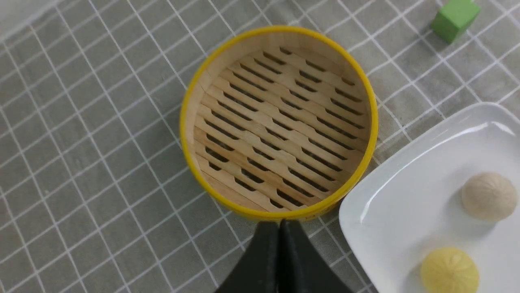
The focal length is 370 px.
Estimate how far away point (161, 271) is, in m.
0.440
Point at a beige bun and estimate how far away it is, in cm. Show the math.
Position in the image: (489, 196)
Edges: (475, 218), (501, 175)
Size in pixels = √((501 - 475)² + (218 - 175)²) = 50 px
Actual size ≈ 5.1 cm
Depth = focal length · actual size / size in pixels = 370 · 5.1 / 50 = 37.7 cm
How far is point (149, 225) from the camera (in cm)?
45.5
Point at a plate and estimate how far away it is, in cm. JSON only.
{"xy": [398, 187], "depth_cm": 42.0}
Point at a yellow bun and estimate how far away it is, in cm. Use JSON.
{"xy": [449, 271], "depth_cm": 36.1}
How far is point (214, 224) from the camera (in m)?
0.444
